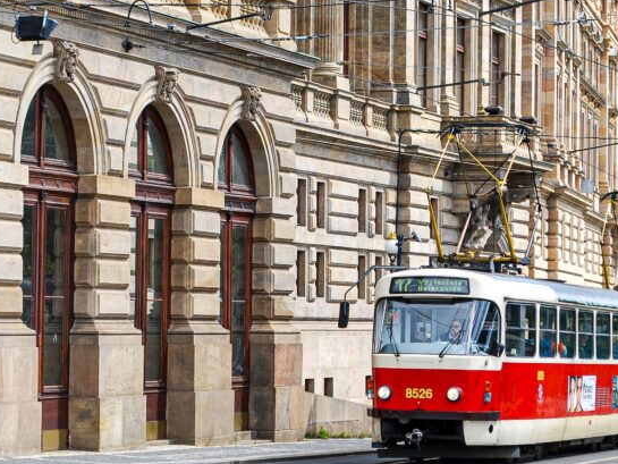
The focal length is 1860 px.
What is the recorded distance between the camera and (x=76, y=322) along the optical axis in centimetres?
3050

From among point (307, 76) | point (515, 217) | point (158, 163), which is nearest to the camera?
point (158, 163)

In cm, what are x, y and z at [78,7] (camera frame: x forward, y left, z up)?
(2925, 361, 352)

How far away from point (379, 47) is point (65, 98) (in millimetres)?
21242

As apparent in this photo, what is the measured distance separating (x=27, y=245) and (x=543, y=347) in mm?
9269

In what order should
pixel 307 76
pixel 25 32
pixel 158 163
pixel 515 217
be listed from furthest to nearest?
1. pixel 515 217
2. pixel 307 76
3. pixel 158 163
4. pixel 25 32

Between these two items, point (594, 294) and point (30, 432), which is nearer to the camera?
point (30, 432)

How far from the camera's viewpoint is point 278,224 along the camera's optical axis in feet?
121

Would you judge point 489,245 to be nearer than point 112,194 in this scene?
No

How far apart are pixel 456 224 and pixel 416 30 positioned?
5.81m

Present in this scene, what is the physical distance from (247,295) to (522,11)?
2899 centimetres

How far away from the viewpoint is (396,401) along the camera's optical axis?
2998 cm

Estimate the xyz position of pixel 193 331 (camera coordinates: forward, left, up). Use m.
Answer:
(33.66, 2.09, -1.80)

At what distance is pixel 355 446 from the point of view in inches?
1421

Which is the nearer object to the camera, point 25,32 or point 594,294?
point 25,32

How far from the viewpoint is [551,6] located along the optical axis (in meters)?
68.5

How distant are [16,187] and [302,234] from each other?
1620cm

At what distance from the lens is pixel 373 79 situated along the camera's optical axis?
50258 millimetres

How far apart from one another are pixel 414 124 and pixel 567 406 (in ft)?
56.9

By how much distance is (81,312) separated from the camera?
30518mm

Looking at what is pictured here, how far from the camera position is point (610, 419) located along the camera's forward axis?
122ft

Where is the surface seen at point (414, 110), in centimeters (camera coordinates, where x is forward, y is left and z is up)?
(4979, -282, 324)

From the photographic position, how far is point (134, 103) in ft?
104
